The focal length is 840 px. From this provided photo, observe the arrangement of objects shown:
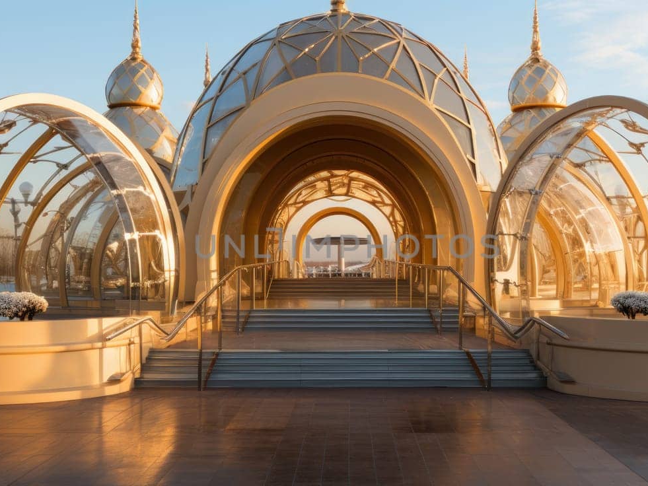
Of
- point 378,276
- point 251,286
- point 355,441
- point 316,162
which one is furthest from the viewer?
point 378,276

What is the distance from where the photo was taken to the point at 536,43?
106ft

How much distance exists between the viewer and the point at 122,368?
1024cm

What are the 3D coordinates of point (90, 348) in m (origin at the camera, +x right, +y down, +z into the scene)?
(-2.67, 1.21, 9.72)

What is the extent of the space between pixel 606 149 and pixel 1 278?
11.1m

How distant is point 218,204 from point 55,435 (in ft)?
30.0

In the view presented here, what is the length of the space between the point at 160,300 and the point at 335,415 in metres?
5.93

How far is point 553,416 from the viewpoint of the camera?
322 inches

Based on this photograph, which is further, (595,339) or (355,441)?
(595,339)

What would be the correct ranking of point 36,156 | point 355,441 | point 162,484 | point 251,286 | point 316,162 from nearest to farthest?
point 162,484
point 355,441
point 36,156
point 251,286
point 316,162

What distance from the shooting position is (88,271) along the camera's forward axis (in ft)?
56.1

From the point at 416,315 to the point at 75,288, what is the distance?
7014 millimetres

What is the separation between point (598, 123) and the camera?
480 inches

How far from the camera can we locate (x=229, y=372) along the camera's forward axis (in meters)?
10.5

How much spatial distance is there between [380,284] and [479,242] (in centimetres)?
619

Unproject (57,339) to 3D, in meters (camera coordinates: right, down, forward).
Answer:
(-3.00, 1.08, 9.53)

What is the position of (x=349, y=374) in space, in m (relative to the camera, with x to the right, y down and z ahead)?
(0.31, 1.62, 10.39)

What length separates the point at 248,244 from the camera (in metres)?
19.7

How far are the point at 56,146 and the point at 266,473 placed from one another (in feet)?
33.2

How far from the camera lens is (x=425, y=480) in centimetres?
577

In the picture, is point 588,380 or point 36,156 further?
point 36,156

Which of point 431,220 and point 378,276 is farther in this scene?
point 378,276

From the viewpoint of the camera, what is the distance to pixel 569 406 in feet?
28.8
